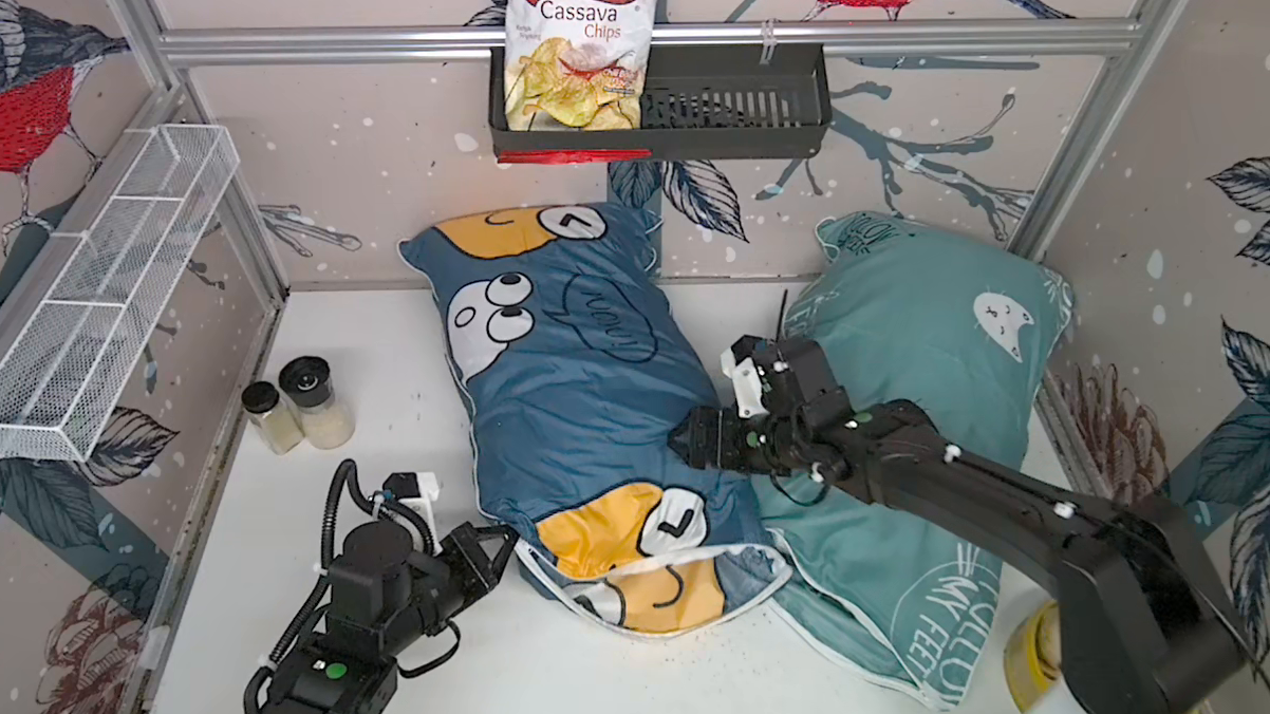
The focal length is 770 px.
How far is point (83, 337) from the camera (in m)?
0.756
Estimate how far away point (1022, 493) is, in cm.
53.6
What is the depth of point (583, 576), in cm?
83.5
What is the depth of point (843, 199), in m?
1.178
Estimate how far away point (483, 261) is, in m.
1.060
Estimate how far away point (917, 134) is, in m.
1.091
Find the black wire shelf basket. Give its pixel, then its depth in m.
(668, 101), 1.078 m
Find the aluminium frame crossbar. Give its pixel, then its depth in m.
(1072, 41), 0.953 m
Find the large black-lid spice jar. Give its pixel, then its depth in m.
(305, 379), 0.971 m
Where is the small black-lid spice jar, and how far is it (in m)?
(260, 399), 0.975 m
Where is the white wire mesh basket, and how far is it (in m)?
(101, 282), 0.806 m
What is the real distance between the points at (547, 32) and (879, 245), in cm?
55.2
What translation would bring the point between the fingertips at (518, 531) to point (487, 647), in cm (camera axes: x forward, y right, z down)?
6.0, -4.2, 14.7
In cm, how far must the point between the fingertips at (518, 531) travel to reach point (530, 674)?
17.3
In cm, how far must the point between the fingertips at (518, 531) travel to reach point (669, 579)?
20.9
